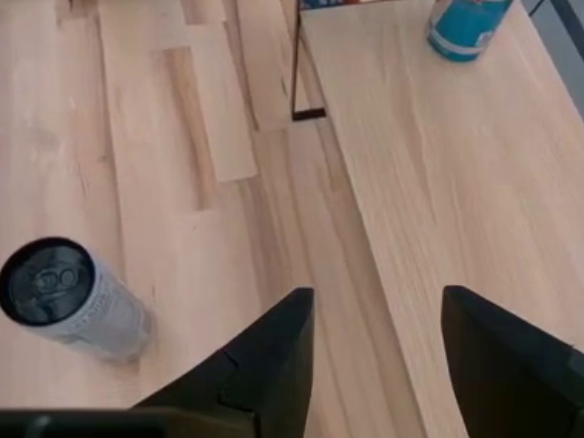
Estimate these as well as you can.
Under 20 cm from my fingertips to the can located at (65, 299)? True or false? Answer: False
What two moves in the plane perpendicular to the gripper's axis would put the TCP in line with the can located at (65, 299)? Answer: Left: 16.9 cm; down: 8.9 cm
